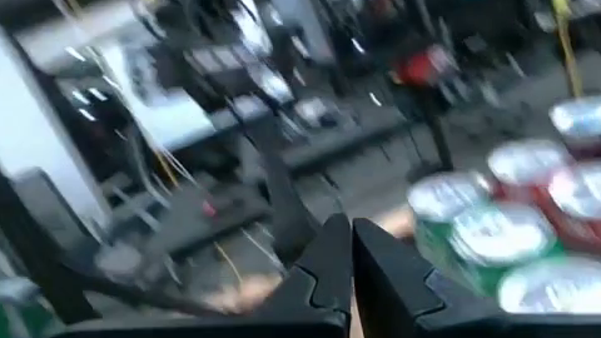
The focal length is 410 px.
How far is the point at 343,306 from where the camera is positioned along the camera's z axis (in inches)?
2.39

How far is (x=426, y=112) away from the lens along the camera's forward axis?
110.12 inches

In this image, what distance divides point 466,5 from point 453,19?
99 millimetres

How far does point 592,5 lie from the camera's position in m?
2.273

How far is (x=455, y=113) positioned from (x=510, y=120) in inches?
17.16

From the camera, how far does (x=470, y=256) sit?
22.7 centimetres

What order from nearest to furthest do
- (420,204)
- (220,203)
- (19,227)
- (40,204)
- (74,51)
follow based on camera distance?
(420,204), (19,227), (220,203), (40,204), (74,51)

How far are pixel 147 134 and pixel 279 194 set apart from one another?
102.30 inches

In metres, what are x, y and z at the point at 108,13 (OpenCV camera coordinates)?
(-1.416, -1.152, 3.025)

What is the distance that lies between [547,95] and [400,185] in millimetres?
1608

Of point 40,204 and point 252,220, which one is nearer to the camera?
point 252,220

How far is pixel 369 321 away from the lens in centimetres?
8.3

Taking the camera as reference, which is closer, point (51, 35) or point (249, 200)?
point (249, 200)

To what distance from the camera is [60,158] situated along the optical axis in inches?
125.87

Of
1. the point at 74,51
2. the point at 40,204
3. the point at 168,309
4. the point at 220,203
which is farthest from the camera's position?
the point at 74,51

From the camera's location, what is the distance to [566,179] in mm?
252

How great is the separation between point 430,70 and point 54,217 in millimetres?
2687

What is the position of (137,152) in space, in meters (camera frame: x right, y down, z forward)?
(-1.191, -0.125, 3.021)

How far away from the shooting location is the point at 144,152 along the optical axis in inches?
119.75

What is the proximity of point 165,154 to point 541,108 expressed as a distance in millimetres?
2952

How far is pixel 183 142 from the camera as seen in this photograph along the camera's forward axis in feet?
9.940

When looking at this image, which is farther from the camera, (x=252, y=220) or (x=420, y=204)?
(x=252, y=220)

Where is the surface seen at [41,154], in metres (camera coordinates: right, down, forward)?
(-1.933, -0.109, 3.111)
